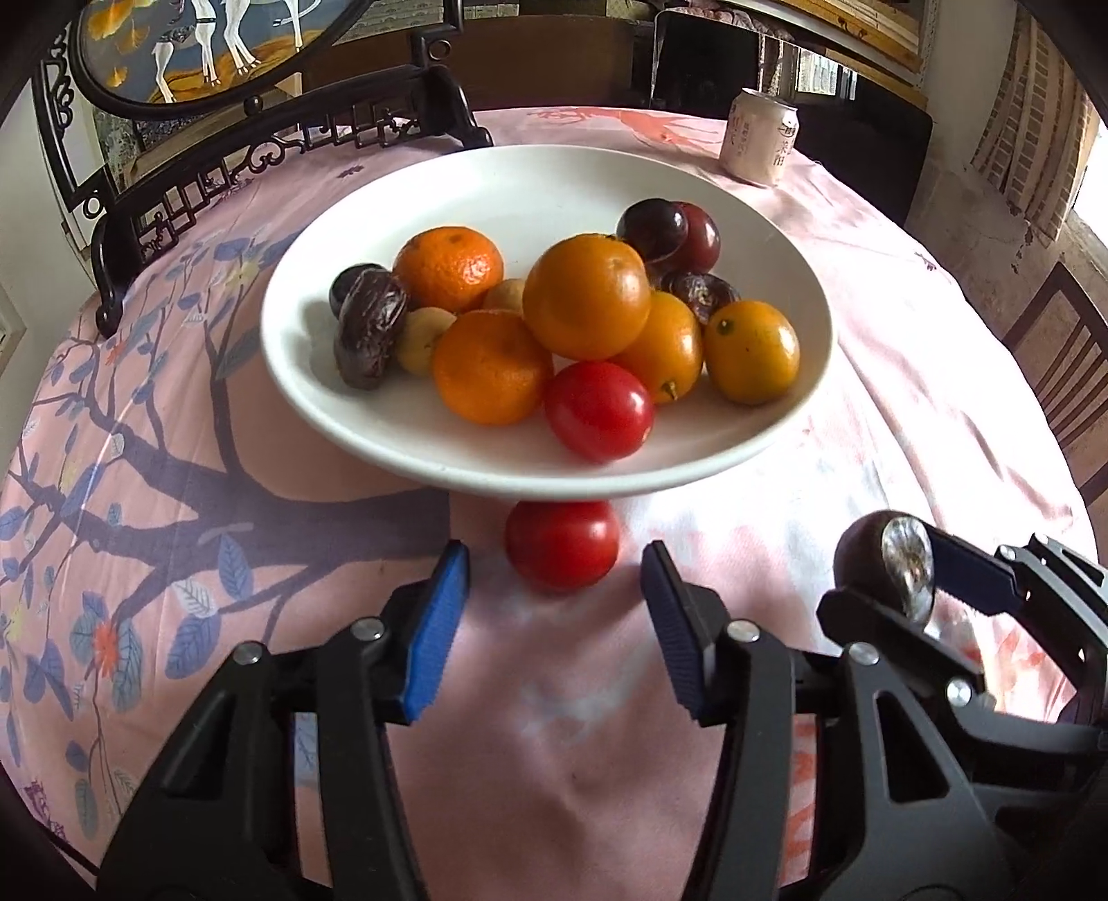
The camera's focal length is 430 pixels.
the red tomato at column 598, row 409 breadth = 29 mm.
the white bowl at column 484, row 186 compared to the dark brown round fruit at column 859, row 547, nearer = The dark brown round fruit.
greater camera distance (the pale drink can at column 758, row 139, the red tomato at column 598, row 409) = The pale drink can.
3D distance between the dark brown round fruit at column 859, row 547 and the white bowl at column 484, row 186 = 269 mm.
